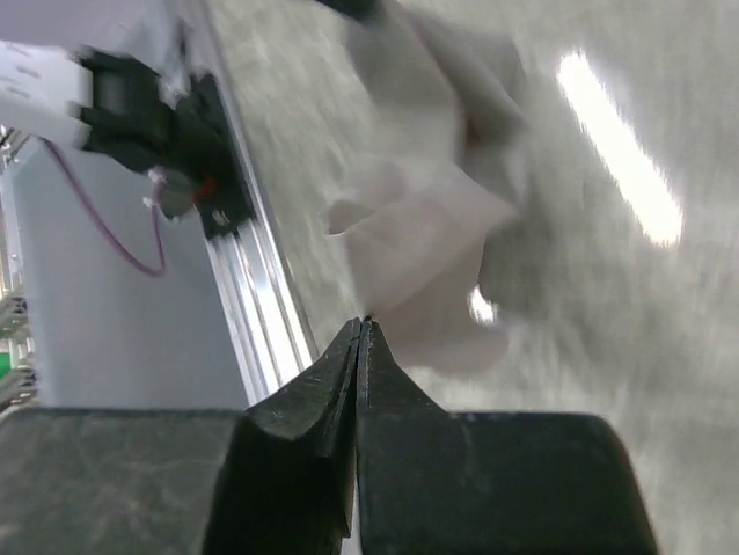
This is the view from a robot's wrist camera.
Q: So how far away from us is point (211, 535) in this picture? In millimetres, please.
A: 30 mm.
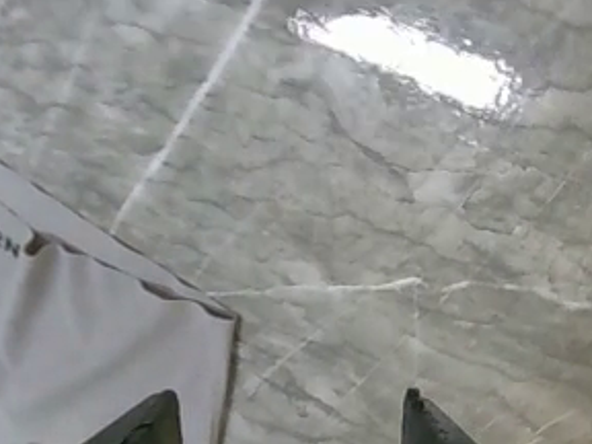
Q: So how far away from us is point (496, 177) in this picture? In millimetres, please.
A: 206 mm.
